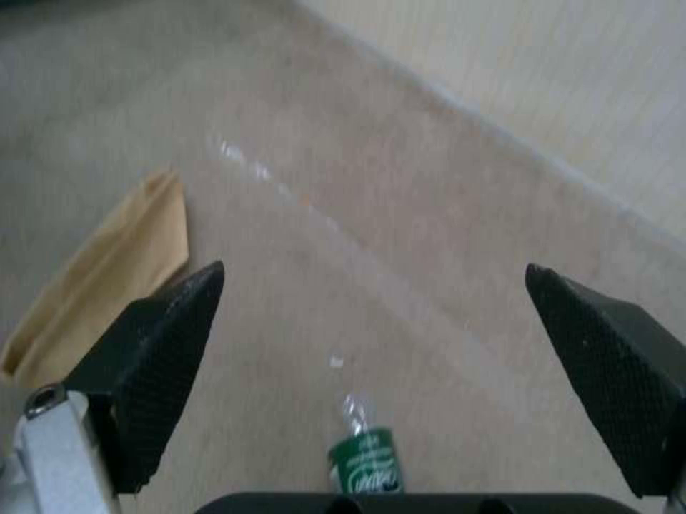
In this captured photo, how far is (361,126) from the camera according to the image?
0.536 meters

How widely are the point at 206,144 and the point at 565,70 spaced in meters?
0.590

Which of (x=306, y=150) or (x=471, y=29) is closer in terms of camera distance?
(x=306, y=150)

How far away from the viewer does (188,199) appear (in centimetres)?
40.0

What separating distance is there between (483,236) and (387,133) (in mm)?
186

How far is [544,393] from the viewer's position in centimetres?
36.2

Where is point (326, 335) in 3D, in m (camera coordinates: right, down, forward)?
(-0.019, 0.059, 0.346)

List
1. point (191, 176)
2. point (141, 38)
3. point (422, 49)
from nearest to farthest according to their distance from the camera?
point (191, 176) < point (141, 38) < point (422, 49)

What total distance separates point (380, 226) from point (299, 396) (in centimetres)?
19.5

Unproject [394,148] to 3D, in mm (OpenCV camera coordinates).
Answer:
(73, -121, 525)

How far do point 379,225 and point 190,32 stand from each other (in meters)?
0.409

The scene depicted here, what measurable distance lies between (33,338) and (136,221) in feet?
0.381

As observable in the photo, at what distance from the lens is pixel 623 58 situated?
0.549m

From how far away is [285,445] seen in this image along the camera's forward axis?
28.6 cm

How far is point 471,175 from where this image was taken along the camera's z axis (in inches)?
20.97

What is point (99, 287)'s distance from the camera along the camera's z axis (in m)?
0.320

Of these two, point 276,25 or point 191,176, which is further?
point 276,25

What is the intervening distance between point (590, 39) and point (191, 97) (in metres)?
0.621

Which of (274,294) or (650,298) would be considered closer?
(274,294)

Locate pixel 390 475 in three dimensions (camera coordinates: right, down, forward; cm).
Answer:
(3.4, 12.5, 26.4)

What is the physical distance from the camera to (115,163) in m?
0.412

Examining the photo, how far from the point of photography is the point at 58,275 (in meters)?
0.310

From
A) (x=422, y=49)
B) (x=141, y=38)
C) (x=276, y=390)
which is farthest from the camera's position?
(x=422, y=49)
